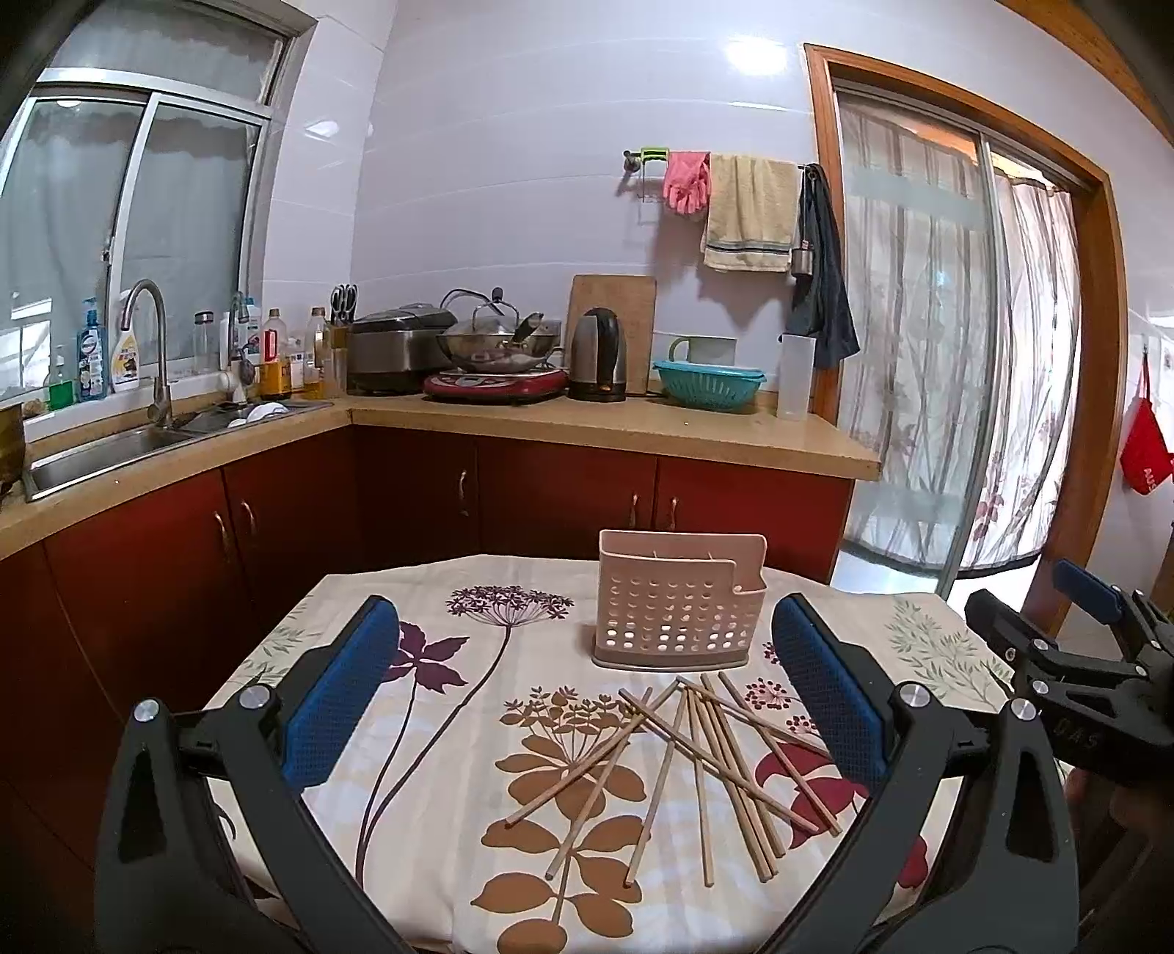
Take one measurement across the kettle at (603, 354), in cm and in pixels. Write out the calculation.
Real span ≈ 13.3 cm
Edges: (571, 354), (624, 354)
Apparent span = 624 - 571 = 53 px
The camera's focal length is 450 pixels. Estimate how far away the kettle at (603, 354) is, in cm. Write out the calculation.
Depth = focal length × real span / apparent span = 450 × 13.3 / 53 = 112.9 cm
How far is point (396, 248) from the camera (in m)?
1.417
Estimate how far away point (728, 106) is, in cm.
100.4
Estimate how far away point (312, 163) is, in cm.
112.8
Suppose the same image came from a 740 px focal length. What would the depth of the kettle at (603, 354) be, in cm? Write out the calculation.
Depth = focal length × real span / apparent span = 740 × 13.3 / 53 = 185.7 cm
